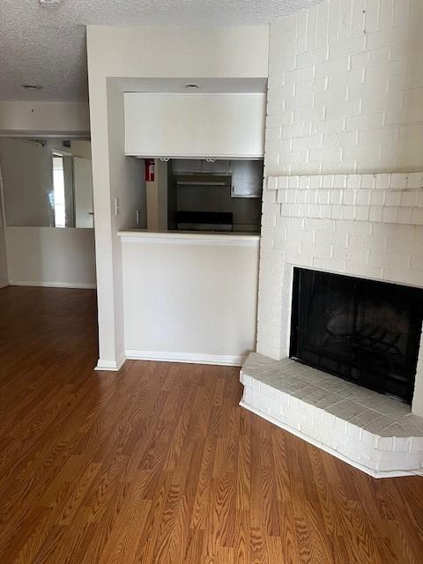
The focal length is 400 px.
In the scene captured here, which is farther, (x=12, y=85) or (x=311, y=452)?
(x=12, y=85)

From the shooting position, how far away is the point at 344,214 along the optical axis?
7.30ft

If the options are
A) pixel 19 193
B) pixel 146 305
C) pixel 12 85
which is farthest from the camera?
pixel 19 193

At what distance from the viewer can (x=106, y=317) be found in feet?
9.93

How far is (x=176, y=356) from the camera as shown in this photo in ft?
10.7

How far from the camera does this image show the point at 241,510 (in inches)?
68.1

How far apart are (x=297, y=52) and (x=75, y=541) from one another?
2744mm

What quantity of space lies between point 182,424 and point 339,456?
90cm

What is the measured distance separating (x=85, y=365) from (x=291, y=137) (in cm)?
230

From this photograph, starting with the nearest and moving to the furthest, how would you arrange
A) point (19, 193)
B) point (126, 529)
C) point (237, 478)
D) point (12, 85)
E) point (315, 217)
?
point (126, 529), point (237, 478), point (315, 217), point (12, 85), point (19, 193)

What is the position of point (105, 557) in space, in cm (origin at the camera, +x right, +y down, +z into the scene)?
(-40, 103, 149)

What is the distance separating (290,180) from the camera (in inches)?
96.2

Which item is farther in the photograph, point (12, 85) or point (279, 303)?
point (12, 85)

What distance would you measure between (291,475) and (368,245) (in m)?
1.26

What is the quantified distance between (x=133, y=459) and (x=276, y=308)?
1.31 m

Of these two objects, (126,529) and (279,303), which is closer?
(126,529)

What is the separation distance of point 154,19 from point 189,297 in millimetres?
1895

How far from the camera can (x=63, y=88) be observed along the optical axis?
159 inches

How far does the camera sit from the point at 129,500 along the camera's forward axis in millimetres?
1777

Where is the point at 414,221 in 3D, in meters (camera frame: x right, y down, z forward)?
(0.99, -0.30, 1.95)

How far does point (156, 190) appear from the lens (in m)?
4.44

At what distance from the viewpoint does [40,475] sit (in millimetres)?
1930

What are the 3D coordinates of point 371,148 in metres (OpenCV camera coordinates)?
(0.85, -0.71, 2.12)
